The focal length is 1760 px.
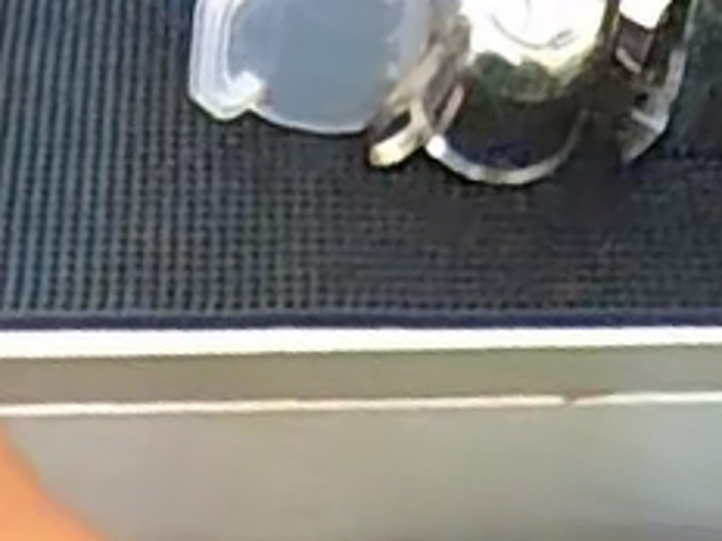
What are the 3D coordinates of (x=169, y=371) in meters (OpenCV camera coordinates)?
(-0.071, 0.038, 0.661)

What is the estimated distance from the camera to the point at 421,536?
2.378 feet

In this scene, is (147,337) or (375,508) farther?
(375,508)

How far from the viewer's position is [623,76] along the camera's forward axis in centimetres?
70.8

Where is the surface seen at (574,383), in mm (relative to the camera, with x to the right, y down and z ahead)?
(82, 44, 677)

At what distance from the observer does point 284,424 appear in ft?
2.232

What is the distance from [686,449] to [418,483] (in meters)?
0.109

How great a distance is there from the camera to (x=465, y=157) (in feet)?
2.313

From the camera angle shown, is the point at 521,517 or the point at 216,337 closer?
the point at 216,337

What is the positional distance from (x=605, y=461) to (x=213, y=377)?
6.47 inches

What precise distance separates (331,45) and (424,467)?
176 mm

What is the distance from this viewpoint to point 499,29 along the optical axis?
2.143 ft

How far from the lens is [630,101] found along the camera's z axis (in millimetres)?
714

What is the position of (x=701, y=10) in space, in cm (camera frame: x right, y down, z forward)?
(13.6, -10.3, 69.4)

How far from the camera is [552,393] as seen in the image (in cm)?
68.1

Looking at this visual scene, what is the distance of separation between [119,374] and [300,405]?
0.069 m

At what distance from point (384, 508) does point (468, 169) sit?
14.1 centimetres

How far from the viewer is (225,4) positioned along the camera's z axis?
676 mm

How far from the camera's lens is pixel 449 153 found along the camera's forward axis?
70.2 centimetres

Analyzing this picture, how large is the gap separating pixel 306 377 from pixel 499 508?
111 millimetres
